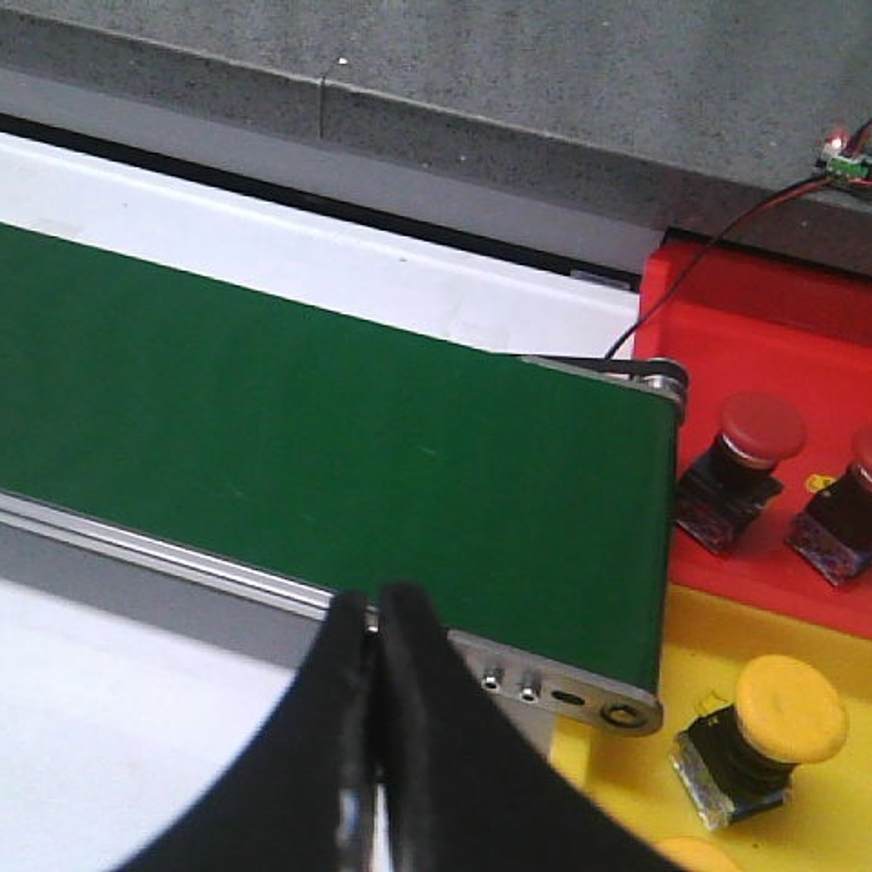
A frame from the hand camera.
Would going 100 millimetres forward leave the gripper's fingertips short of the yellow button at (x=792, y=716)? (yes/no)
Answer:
yes
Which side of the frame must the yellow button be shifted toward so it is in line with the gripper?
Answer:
left
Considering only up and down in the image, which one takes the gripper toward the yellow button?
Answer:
down
